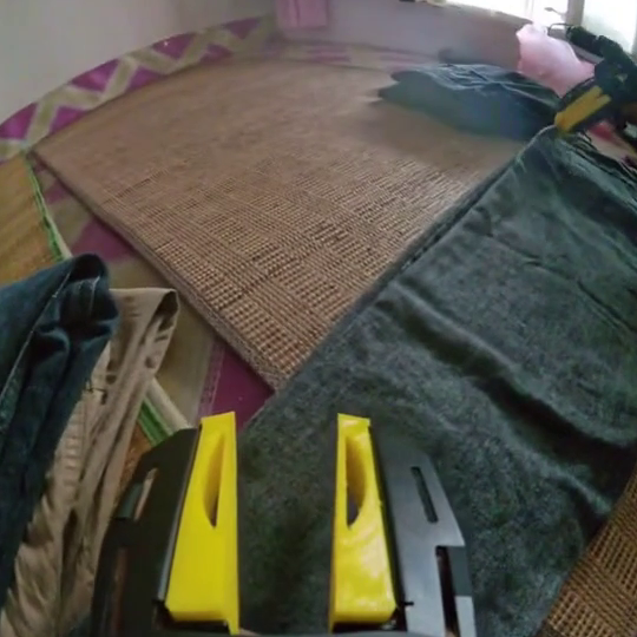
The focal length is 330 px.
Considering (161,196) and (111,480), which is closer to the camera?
(111,480)

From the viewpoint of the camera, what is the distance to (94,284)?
0.739ft

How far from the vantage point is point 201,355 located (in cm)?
29.9

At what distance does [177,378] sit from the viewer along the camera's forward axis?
28.4 centimetres

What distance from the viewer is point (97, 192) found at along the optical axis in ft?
1.761

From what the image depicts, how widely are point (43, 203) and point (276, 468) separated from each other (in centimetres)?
75.8

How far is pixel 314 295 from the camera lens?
1.070 feet

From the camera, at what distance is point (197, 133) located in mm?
659

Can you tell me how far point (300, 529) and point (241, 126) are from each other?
73.8 centimetres

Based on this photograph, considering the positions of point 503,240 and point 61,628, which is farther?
point 503,240

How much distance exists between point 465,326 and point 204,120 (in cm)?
75.5

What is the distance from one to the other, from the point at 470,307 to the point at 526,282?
89 millimetres

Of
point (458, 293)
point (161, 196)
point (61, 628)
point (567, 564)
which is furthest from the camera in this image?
point (161, 196)

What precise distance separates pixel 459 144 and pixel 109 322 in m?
0.631

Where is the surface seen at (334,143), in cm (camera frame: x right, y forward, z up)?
(3.2, 56.1, 30.9)

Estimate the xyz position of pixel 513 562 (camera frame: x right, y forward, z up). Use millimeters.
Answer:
(141, 164, -153)

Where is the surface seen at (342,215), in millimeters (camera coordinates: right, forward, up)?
(30, 411, 128)

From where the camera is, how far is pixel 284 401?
0.789 ft

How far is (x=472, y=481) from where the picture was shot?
0.665 feet

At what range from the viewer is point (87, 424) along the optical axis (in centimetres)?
19.9

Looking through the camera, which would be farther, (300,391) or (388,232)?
(388,232)

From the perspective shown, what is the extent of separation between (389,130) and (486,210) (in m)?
0.305

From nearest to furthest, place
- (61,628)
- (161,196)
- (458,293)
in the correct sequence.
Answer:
1. (61,628)
2. (458,293)
3. (161,196)
